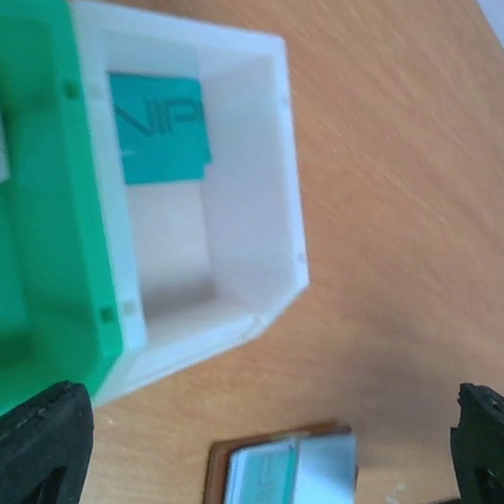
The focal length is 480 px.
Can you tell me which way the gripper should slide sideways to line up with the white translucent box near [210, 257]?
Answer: left
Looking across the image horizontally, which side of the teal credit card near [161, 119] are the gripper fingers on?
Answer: right
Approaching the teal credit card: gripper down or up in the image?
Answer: up
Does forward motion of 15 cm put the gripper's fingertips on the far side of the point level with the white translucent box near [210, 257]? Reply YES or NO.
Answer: NO
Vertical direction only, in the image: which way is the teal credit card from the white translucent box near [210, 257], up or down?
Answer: up
